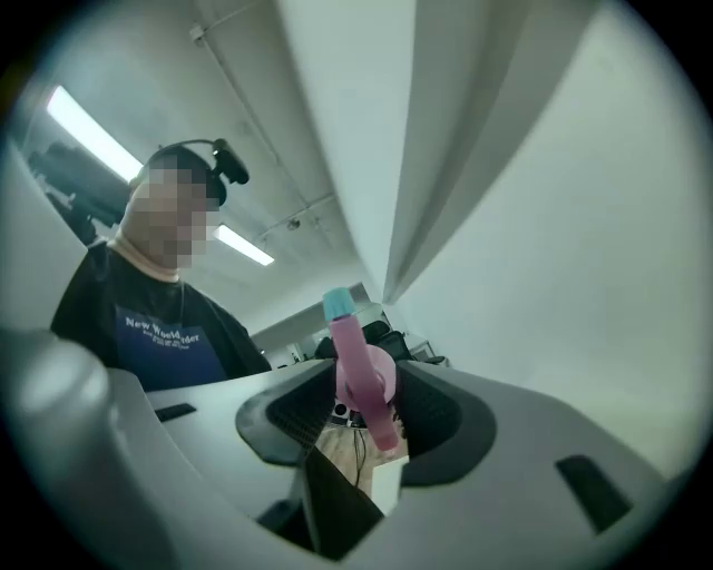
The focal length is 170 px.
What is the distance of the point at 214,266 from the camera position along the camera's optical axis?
2688 millimetres

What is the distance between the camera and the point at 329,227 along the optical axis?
119.53 inches

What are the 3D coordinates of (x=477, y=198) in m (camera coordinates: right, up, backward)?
(0.319, 0.224, -0.378)

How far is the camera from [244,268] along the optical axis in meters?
3.23

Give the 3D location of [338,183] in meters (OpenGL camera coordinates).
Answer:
(-0.218, 0.927, -1.458)

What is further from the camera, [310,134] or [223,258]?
[223,258]

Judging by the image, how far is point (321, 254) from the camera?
3739mm

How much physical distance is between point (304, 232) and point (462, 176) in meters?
2.98

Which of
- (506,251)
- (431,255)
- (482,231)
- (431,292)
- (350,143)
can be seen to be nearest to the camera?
(506,251)

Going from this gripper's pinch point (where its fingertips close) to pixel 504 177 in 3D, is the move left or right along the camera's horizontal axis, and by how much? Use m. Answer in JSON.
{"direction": "right", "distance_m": 0.326}

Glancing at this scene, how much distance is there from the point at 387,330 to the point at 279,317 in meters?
2.81

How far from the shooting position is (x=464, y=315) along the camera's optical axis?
2.401ft

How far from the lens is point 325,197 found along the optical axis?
7.691 feet

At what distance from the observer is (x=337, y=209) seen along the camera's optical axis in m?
2.71

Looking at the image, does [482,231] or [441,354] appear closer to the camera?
[482,231]

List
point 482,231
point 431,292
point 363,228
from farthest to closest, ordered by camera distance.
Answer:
point 363,228
point 431,292
point 482,231

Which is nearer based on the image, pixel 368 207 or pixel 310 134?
pixel 368 207

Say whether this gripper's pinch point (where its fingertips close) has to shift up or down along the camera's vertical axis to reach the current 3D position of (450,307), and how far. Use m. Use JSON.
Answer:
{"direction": "down", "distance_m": 0.099}

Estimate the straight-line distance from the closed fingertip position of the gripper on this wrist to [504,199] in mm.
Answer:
462

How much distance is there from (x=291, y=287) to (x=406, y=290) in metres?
2.87

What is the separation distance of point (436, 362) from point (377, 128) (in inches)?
60.85

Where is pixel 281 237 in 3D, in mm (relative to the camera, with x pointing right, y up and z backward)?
(-1430, 766, -2792)

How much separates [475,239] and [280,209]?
107.14 inches

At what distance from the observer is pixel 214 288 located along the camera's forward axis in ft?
10.24

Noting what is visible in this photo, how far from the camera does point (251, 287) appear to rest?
3.75m

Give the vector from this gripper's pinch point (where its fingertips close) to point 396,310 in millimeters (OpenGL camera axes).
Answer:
(654, -497, -2910)

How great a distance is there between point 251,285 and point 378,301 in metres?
3.14
